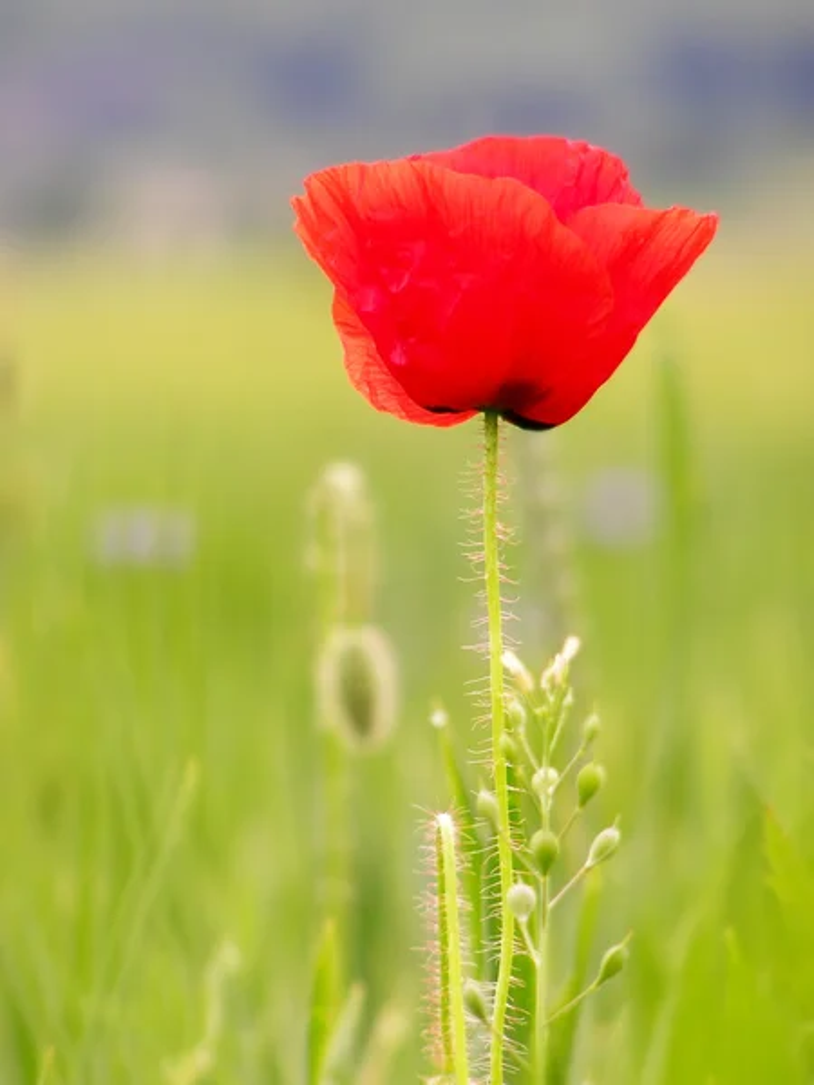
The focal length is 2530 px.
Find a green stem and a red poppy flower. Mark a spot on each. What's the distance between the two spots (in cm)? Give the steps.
Green stem: pixel (500, 731), depth ~ 38.7 cm
Red poppy flower: pixel (492, 273), depth ~ 39.6 cm
Gap in the image plane ~ 7.1 cm
Depth gap = 39.6 - 38.7 = 0.9 cm
Distance = sqrt(gap in the image plane**2 + depth gap**2) = sqrt(7.1**2 + 0.9**2) = 7.2 cm
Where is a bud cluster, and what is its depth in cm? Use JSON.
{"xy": [552, 803], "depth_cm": 43.0}
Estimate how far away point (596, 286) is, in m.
0.394
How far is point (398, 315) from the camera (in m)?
0.404
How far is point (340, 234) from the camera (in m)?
0.407
